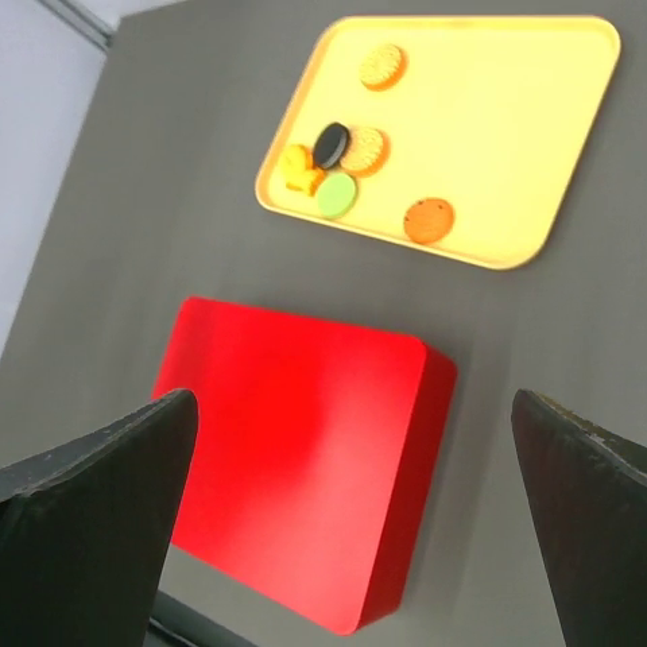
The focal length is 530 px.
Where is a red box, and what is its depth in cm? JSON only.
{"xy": [322, 414], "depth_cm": 37.7}
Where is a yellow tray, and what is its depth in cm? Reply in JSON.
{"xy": [488, 115], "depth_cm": 45.2}
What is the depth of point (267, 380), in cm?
40.8
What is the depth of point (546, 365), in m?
0.38
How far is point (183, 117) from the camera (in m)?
0.66
